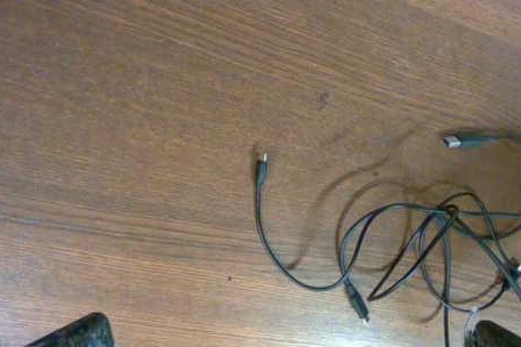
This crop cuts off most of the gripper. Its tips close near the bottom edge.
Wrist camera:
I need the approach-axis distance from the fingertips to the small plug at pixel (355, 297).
around 21.3 centimeters

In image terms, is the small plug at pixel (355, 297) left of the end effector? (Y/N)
N

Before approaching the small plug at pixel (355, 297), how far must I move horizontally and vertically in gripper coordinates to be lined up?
right by 5.5 centimeters, then down by 16.6 centimeters

